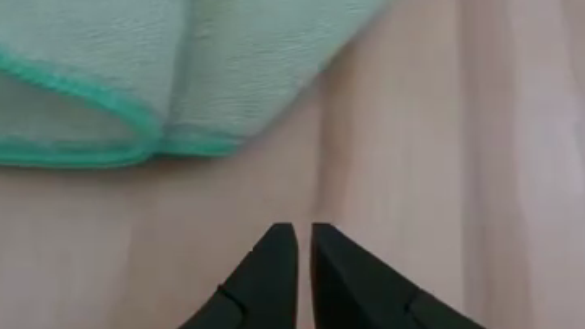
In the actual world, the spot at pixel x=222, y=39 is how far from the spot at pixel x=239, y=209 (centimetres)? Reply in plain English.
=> Around 5 centimetres.
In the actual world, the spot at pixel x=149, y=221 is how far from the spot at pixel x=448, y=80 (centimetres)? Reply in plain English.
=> Around 11 centimetres.
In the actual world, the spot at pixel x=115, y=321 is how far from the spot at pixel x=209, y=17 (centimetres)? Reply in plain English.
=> Around 9 centimetres.
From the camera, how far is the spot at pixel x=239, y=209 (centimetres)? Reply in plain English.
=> Around 14 centimetres.
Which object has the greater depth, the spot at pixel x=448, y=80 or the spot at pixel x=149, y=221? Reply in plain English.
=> The spot at pixel x=448, y=80, by depth.
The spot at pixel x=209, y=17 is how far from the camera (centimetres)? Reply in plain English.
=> Roughly 16 centimetres.
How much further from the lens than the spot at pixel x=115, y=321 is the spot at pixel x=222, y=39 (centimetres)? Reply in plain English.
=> The spot at pixel x=222, y=39 is 3 centimetres farther back.
